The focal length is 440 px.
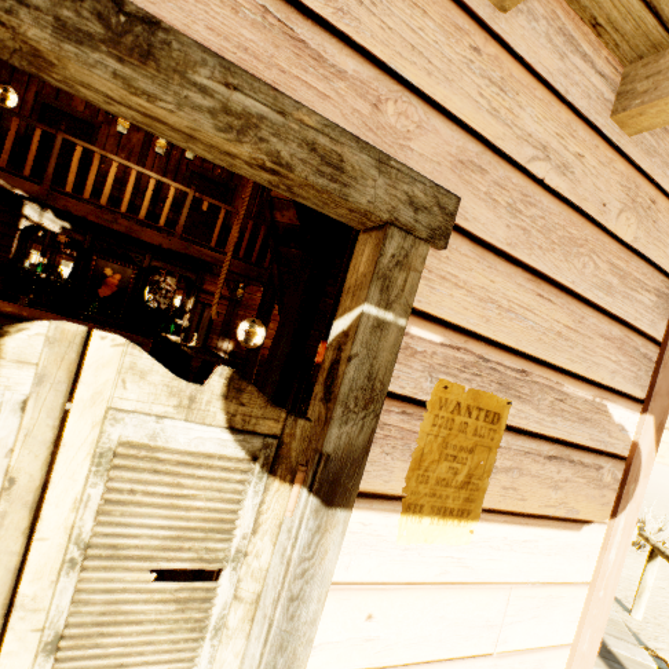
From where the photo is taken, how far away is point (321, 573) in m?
1.15

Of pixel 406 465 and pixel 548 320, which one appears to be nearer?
pixel 406 465

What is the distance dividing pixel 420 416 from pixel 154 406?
72cm

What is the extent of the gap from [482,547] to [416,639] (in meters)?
0.37

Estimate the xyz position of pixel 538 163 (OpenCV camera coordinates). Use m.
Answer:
(0.65, -0.53, 1.41)

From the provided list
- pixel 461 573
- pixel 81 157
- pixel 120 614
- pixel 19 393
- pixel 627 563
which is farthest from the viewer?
pixel 81 157

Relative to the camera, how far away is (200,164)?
11439 mm

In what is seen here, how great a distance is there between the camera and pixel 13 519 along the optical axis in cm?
88

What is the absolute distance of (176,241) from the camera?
933cm

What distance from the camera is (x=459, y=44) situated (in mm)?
1236

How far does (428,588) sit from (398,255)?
106 cm

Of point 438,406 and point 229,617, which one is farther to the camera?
point 438,406

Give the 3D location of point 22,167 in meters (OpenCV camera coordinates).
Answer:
(-6.52, -3.45, 9.87)

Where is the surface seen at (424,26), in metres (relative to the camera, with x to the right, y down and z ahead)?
(0.23, -0.78, 1.18)

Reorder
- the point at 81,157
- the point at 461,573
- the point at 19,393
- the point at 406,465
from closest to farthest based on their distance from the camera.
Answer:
the point at 19,393
the point at 406,465
the point at 461,573
the point at 81,157

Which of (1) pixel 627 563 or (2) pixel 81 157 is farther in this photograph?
(2) pixel 81 157

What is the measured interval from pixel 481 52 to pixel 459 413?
1.03 m

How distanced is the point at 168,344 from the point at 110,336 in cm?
900

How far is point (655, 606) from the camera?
5.99 m

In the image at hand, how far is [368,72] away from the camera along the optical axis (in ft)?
3.69

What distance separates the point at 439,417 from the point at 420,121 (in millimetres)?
824

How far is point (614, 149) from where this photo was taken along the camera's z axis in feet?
5.14

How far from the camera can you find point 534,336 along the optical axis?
147 cm
